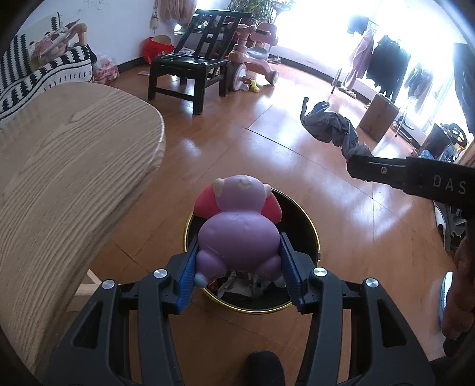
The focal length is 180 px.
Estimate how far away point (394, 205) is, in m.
0.835
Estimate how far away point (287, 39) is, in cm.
210.7
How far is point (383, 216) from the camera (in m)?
0.757
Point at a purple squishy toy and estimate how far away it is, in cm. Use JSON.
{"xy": [238, 239], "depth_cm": 9.9}
